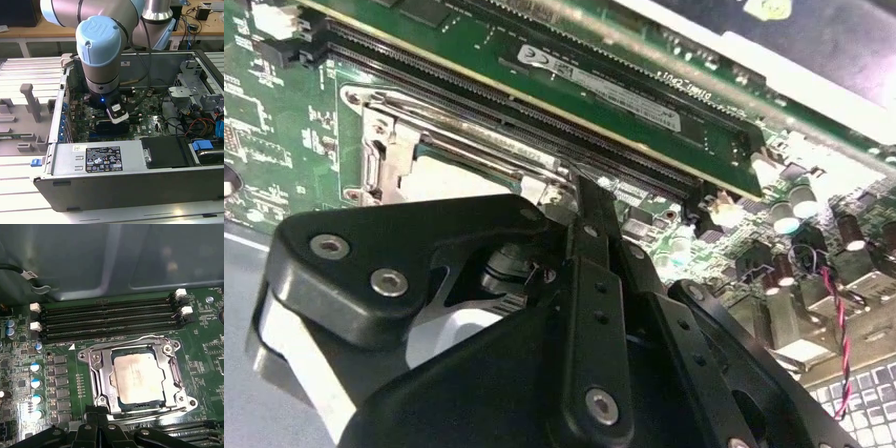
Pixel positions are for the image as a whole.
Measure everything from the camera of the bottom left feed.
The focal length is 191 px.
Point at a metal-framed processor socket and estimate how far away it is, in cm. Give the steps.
Position in the image: (138, 375)
Edges: (91, 388), (180, 372)
Apparent size = sqrt((180 - 91)^2 + (388 - 372)^2) = 90 px
Physical size: about 8.4 cm
Distance from the camera = focal length * physical size / apparent size = 191 * 8.4 / 90 = 17.8 cm
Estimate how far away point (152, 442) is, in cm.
10.3
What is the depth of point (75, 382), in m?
0.179
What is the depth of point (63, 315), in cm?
20.1
